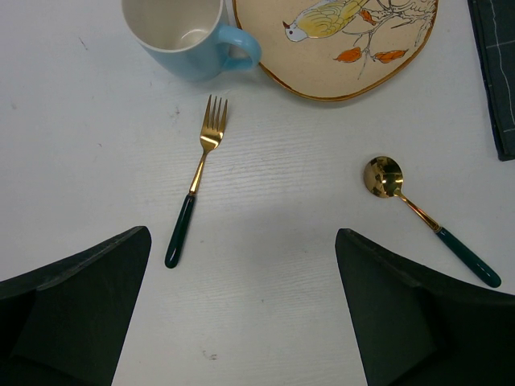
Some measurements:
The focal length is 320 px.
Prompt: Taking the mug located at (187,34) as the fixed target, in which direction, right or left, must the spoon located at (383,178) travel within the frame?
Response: left

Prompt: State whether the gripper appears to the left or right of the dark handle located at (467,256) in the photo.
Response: left

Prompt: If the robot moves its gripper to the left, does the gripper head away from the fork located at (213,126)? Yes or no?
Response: No

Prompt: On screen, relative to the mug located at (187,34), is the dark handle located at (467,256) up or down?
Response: down

